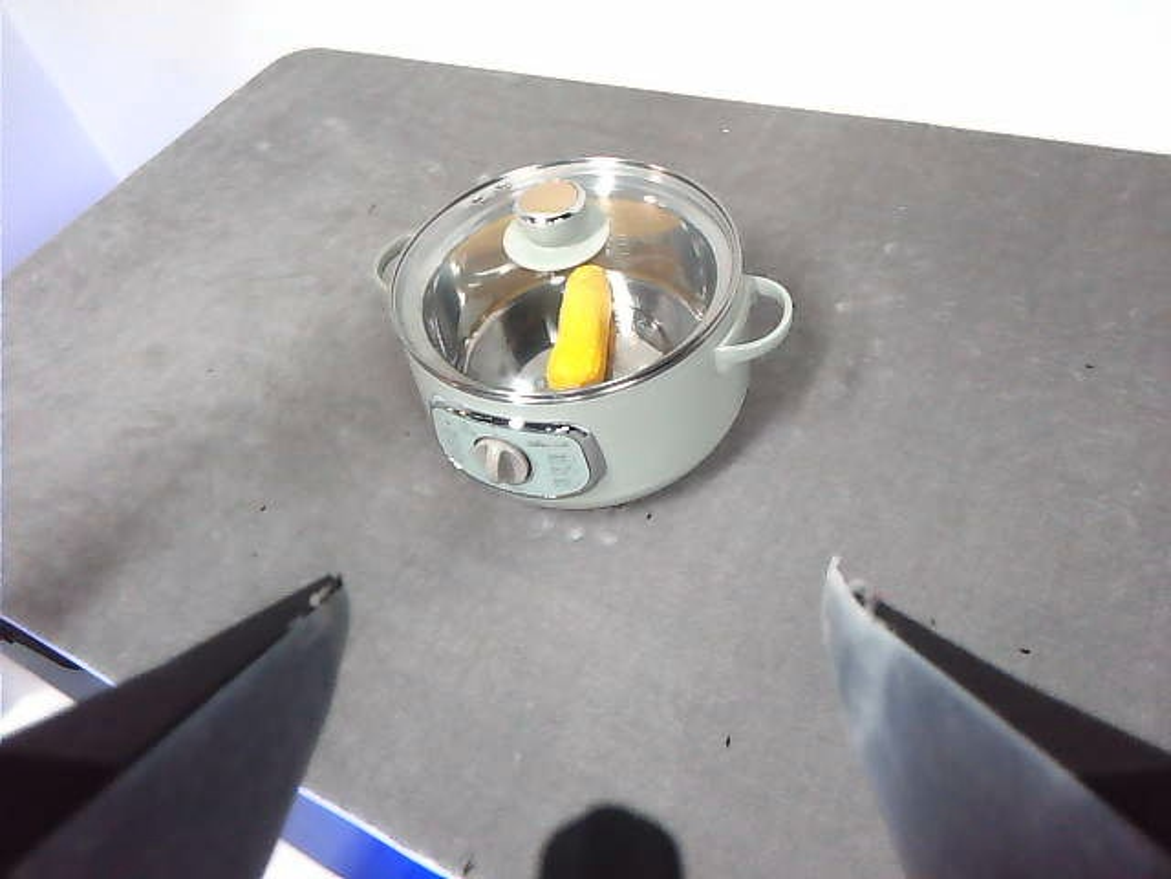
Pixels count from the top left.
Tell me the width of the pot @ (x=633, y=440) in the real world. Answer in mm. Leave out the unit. 230
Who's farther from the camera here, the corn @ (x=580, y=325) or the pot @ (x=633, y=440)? corn
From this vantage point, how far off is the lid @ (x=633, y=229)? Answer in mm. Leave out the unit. 604
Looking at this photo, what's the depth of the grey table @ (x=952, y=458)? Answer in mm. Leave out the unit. 581
